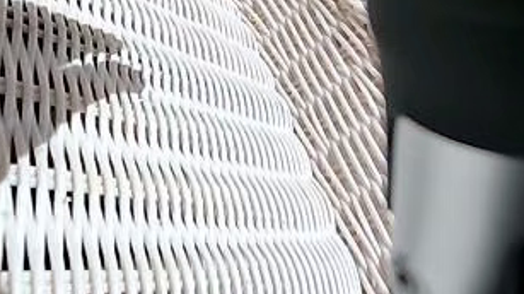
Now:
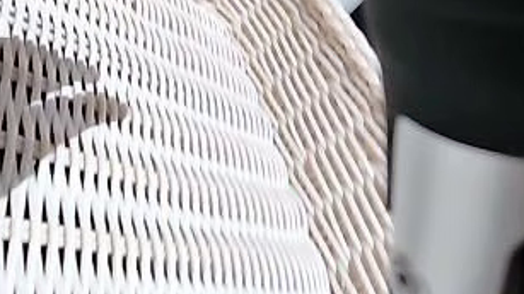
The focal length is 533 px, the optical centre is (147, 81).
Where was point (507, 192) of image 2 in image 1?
on the gripper
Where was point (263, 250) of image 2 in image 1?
[296, 257]
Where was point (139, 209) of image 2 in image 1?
[174, 234]
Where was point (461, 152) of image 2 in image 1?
on the gripper
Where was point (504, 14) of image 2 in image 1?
on the gripper
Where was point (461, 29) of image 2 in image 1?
on the gripper
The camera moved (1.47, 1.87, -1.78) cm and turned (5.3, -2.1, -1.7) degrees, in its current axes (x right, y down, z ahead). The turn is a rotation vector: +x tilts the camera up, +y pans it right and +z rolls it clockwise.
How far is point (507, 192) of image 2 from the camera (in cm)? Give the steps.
In image 1: it moves with the camera, so can't triangulate
Depth ≈ 5.8 cm
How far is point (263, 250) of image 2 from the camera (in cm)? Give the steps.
In image 1: (296, 257)
Lens distortion: small
Corrected for the turn = (296, 257) rotated by (-5.3, 2.1, 1.7) degrees = (317, 321)
Parallax in y = 321 − 250 = 71 px
Pixels from centre = 321 − 81 = 240 px
Depth = (focal length × move down − pixels from centre × move ahead) / parallax = (533 × 1.87 − 240 × (-1.78)) / 71 = (996.71 − (-427.2)) / 71 = 1423.91 / 71 = 20.1 cm
